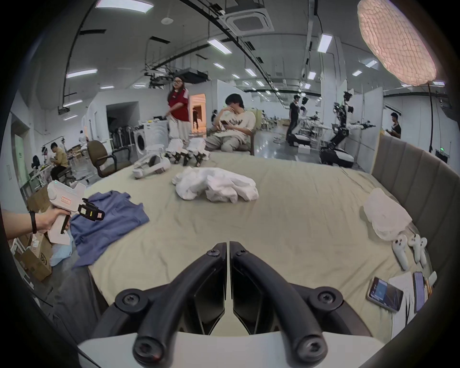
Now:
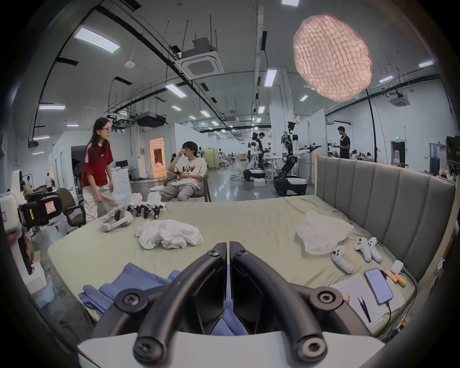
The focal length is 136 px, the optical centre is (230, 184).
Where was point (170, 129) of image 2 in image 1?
[212, 86]
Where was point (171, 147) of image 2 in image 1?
[213, 104]
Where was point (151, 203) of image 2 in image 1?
[194, 149]
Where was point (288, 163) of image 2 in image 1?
[338, 135]
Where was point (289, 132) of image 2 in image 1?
[344, 103]
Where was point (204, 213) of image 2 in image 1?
[255, 167]
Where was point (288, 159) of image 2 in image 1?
[339, 131]
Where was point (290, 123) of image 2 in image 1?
[346, 93]
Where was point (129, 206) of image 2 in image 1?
[167, 153]
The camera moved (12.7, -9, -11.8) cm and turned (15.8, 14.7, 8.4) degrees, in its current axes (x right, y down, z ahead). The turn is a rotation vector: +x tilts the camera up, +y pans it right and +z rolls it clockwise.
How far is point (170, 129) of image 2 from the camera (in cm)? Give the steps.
Same point in image 1: (212, 86)
Lens distortion: too large to triangulate
Estimated depth: about 663.2 cm
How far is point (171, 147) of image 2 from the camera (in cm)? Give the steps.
Same point in image 1: (213, 104)
Lens distortion: too large to triangulate
Estimated depth: about 680.6 cm
